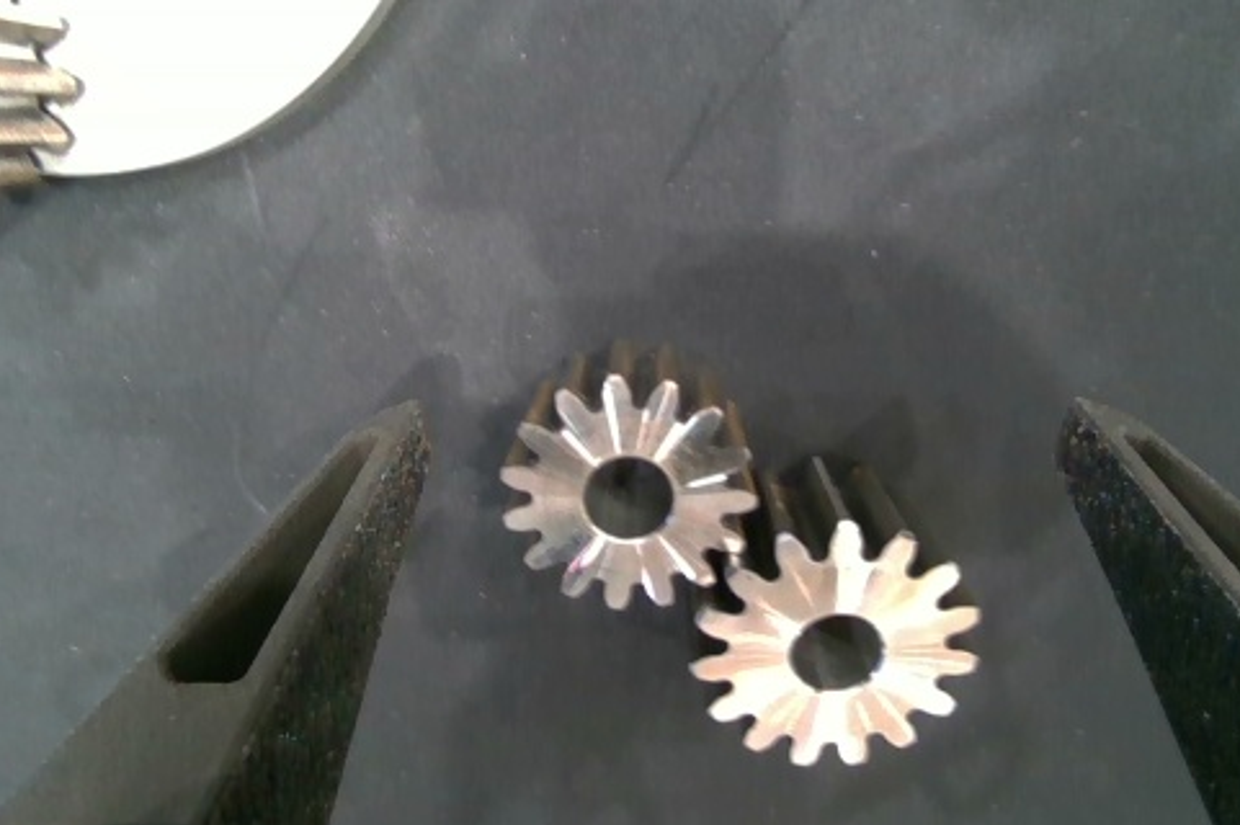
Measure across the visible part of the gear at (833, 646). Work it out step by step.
True span ≈ 4.4 cm
Edges: (788, 736), (898, 520)
Apparent span = sqrt((898 - 788)^2 + (736 - 520)^2) = 242 px
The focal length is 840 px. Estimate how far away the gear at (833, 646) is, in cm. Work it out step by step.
Distance from the camera = focal length * true span / apparent span = 840 * 4.4 / 242 = 15.3 cm
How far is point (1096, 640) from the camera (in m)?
0.180
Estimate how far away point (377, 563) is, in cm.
10.6
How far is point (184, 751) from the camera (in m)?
0.069
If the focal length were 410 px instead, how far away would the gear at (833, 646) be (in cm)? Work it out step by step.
Distance from the camera = focal length * true span / apparent span = 410 * 4.4 / 242 = 7.5 cm
